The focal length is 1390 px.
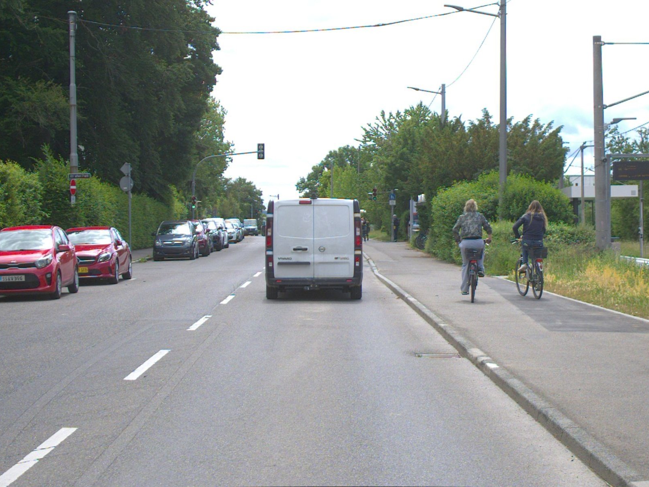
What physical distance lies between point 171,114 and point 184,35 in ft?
17.1

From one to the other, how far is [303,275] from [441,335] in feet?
22.4

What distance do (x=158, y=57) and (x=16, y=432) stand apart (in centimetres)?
6165

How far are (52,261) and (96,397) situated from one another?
621 inches

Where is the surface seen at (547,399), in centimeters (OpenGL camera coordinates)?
(187, -130, -1160)

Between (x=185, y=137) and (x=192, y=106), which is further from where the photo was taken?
(x=185, y=137)

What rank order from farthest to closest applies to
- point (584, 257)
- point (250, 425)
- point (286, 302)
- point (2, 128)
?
point (2, 128) → point (584, 257) → point (286, 302) → point (250, 425)

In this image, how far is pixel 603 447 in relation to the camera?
358 inches

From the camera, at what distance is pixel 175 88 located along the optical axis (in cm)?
7045

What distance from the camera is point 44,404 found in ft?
39.0

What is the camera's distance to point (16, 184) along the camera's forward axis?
39.8m

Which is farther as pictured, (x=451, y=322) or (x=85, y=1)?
(x=85, y=1)

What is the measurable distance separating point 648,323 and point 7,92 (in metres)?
43.7

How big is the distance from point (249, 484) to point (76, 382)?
5.40 metres

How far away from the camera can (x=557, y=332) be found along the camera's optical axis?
732 inches

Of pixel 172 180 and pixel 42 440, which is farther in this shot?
pixel 172 180

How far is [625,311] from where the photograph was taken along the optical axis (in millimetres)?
22634

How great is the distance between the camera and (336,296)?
28605mm

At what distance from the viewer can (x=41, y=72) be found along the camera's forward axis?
2819 inches

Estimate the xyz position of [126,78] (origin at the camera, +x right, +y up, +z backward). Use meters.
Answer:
(-10.38, 8.60, -73.01)

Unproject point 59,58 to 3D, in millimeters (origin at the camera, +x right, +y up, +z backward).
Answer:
(-12113, 8369, -63529)

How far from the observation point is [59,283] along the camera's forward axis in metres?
27.5

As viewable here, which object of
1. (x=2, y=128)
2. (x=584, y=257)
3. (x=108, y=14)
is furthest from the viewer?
(x=108, y=14)
